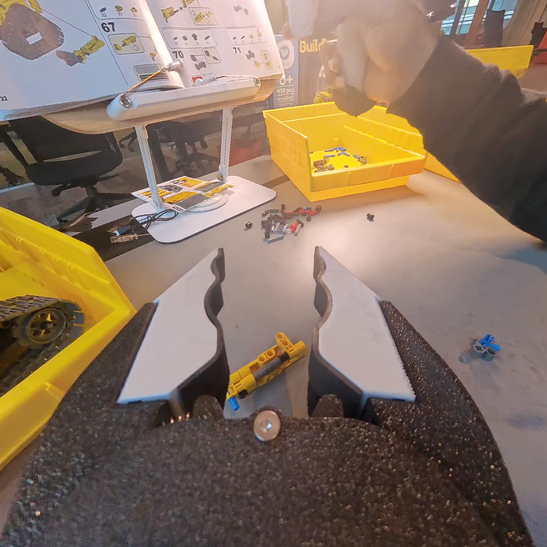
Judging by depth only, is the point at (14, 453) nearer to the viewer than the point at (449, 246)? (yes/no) yes
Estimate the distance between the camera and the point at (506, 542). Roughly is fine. about 4 cm
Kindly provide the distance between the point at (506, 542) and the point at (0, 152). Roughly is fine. about 462 cm
